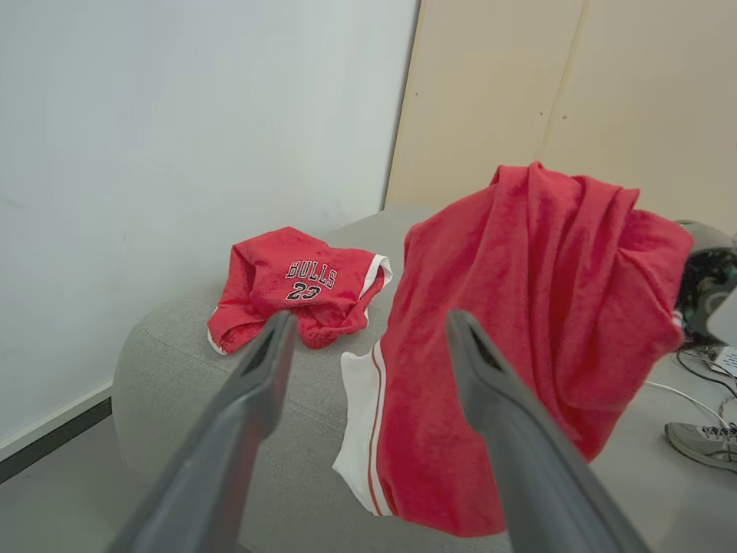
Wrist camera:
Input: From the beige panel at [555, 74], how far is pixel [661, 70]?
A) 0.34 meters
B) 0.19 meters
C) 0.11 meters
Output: A
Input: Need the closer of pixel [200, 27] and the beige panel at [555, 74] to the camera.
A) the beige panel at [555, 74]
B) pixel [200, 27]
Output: B
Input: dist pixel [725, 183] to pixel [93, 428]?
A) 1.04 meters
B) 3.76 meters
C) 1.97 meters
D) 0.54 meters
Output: C
